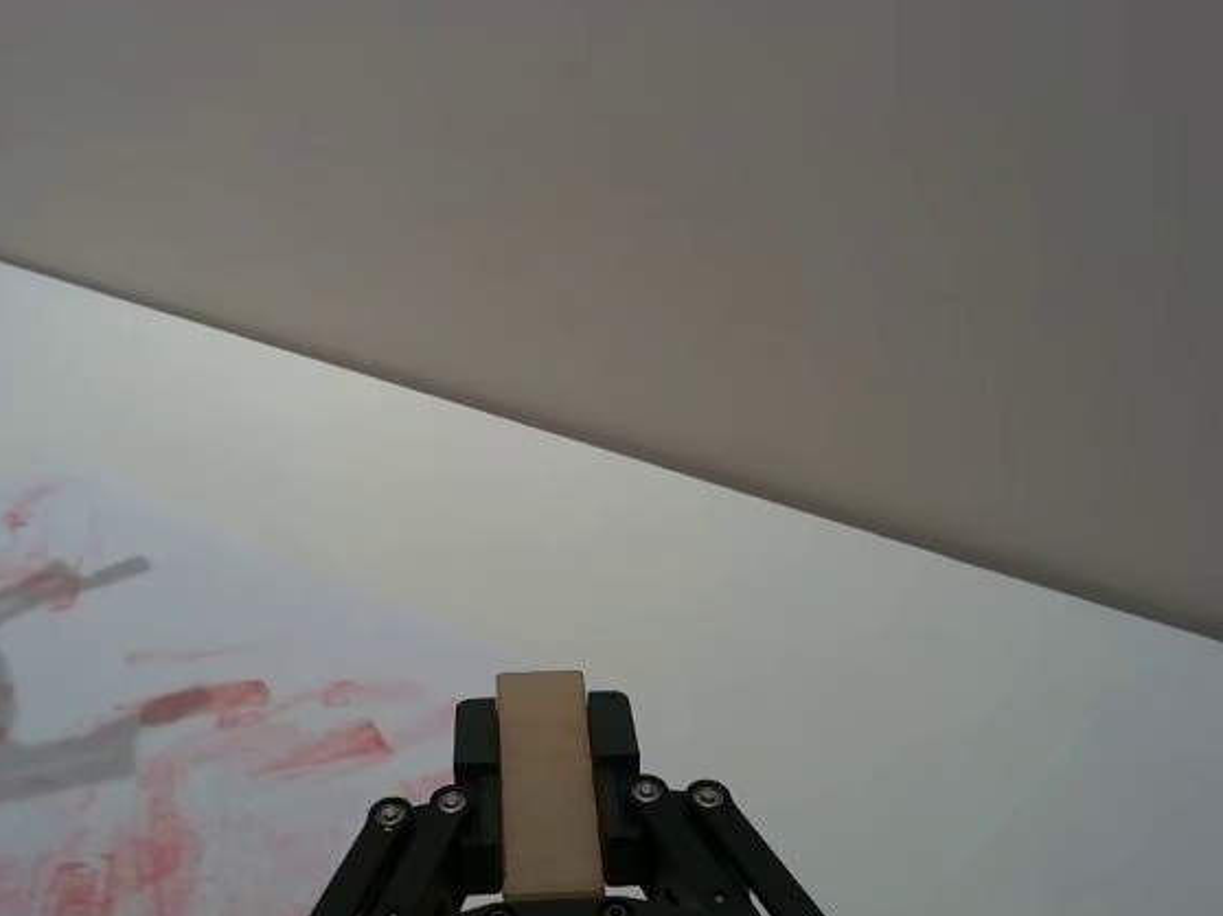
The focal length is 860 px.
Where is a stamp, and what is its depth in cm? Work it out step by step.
Pixel: (549, 783)
Endpoints: (503, 787), (595, 782)
Apparent span = √((595 - 503)² + (787 - 782)²) = 92 px
Actual span ≈ 1.6 cm
Depth = focal length × actual span / apparent span = 860 × 1.6 / 92 = 15.0 cm
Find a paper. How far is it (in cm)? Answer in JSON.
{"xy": [64, 853], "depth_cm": 24.4}
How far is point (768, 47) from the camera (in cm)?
32.7
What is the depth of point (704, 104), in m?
0.347
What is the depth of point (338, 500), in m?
0.388
